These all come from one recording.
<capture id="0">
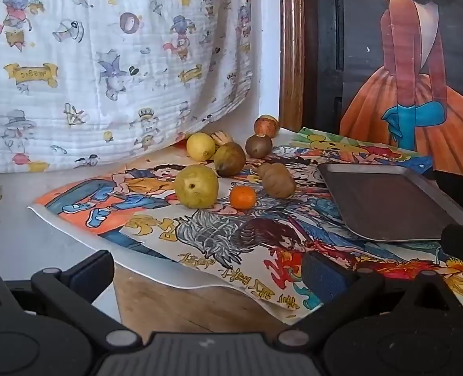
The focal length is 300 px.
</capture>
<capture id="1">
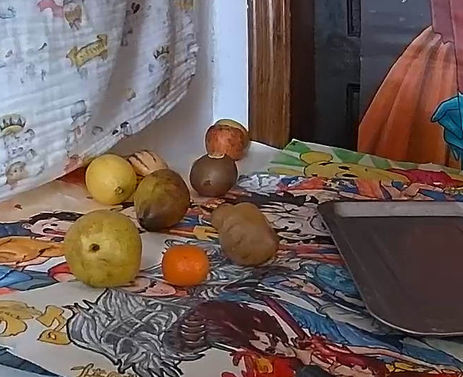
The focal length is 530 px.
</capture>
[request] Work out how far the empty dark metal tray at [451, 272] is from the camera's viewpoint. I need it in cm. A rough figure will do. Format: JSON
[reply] {"value_cm": 41}
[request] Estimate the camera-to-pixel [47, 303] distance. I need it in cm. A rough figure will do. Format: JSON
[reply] {"value_cm": 29}
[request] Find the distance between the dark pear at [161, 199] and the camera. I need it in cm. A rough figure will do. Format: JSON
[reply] {"value_cm": 46}
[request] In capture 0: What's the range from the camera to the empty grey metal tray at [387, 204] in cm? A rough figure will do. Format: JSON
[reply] {"value_cm": 39}
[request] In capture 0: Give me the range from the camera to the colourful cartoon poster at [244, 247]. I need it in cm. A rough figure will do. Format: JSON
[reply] {"value_cm": 25}
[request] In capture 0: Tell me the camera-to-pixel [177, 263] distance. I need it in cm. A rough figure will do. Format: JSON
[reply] {"value_cm": 22}
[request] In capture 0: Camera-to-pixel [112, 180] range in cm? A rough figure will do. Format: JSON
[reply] {"value_cm": 42}
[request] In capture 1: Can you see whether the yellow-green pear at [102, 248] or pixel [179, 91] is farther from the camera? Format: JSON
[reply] {"value": "pixel [179, 91]"}
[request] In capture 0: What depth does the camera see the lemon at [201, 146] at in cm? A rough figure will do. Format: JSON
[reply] {"value_cm": 54}
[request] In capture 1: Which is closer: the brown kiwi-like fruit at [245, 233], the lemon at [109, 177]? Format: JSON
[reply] {"value": "brown kiwi-like fruit"}
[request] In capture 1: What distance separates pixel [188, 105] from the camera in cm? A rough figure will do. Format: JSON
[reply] {"value_cm": 86}
